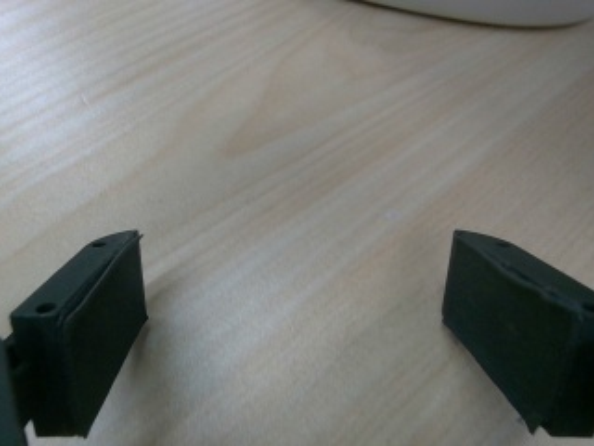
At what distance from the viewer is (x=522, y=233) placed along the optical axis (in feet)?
0.412

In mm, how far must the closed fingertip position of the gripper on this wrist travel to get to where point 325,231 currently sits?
12

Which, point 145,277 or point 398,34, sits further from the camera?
point 398,34

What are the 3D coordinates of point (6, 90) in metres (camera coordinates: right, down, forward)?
(-0.108, -0.050, 0.139)

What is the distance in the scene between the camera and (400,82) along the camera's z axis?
15.5 cm

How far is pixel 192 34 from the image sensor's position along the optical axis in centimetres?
16.2

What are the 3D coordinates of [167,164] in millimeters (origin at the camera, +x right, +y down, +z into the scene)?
(-42, -19, 128)

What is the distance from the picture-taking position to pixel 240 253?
11.4cm

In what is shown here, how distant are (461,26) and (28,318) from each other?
18.7 cm

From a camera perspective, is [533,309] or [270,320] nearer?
[533,309]

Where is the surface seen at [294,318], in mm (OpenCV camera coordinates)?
(-1, 25, 106)

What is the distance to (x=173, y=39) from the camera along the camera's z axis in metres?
0.160

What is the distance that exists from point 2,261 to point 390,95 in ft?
0.455

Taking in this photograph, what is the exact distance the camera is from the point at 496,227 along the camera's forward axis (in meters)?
0.126

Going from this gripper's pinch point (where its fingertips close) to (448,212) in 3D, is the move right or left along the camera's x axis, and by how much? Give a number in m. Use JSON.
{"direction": "right", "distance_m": 0.046}

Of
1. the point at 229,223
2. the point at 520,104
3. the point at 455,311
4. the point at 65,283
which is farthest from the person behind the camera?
the point at 520,104

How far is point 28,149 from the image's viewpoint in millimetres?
126

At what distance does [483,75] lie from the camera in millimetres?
161

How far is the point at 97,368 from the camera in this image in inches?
2.60

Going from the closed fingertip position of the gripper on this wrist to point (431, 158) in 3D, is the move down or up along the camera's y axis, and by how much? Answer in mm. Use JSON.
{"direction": "up", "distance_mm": 28}

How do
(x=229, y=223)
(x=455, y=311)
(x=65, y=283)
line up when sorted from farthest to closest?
(x=229, y=223) > (x=455, y=311) > (x=65, y=283)

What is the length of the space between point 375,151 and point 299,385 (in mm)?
79

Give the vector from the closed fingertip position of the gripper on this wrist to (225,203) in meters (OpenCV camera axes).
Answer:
(-0.022, -0.012, 0.009)

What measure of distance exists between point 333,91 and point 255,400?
0.109 m

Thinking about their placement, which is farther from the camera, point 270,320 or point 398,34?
point 398,34

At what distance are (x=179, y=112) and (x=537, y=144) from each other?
0.124 metres

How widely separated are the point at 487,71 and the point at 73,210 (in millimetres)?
158
